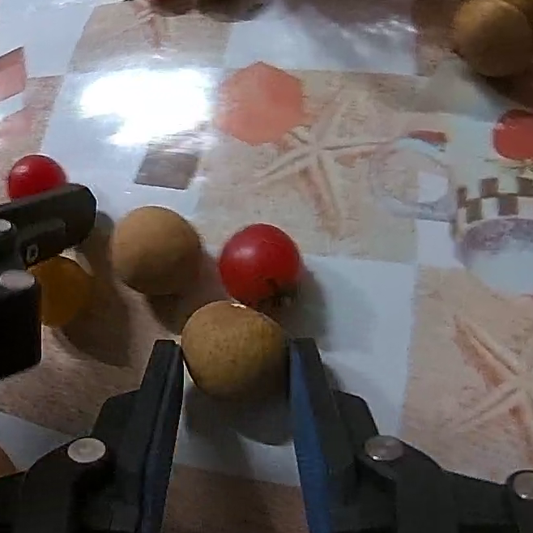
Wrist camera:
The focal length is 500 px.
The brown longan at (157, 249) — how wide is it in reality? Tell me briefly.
Edge to edge, the brown longan at (157, 249) spans 2.6 centimetres.

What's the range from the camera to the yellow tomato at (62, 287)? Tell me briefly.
The estimated depth of the yellow tomato at (62, 287) from the camera is 14.0 centimetres.

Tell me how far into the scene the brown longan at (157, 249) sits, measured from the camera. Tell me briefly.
The z-distance from the camera to the brown longan at (157, 249) is 12.8 centimetres.

